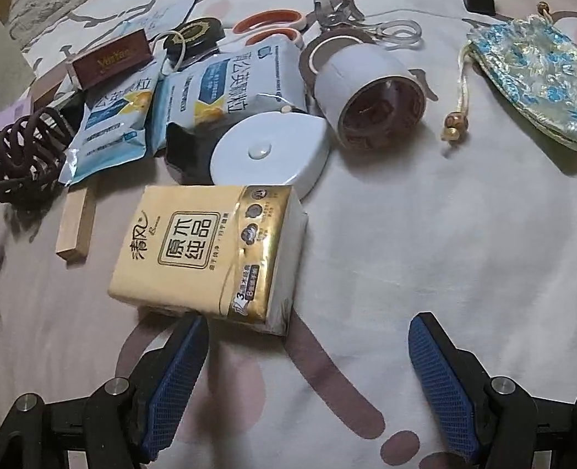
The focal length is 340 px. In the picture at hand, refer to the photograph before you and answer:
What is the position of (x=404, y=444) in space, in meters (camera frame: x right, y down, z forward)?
(0.038, 0.072, 0.096)

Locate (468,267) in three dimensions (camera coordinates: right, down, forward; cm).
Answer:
(6.9, 1.3, 11.7)

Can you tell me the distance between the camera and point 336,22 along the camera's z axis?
0.609 feet

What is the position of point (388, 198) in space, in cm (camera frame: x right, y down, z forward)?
(4.2, -1.5, 13.8)

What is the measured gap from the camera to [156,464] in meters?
0.112

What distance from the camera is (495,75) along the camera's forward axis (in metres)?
0.139

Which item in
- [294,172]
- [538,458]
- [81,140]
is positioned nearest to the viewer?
[538,458]

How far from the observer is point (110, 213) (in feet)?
0.581

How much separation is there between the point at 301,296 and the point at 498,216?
88 millimetres

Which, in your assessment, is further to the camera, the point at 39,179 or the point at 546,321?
the point at 39,179

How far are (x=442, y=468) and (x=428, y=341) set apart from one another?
5.1cm

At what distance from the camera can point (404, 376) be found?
4.19 inches

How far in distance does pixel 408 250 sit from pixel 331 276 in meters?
0.032

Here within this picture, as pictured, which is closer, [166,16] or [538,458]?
[538,458]

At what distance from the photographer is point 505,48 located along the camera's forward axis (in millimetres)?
145

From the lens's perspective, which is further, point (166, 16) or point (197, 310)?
point (166, 16)

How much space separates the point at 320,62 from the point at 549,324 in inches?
6.09

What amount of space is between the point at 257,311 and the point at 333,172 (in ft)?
0.245

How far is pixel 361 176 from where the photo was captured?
5.73 inches

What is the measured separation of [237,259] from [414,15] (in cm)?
20.5

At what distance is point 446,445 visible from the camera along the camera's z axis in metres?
0.091

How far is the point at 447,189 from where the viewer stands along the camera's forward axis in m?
0.132

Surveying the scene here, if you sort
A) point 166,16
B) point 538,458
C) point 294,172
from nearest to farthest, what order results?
1. point 538,458
2. point 294,172
3. point 166,16
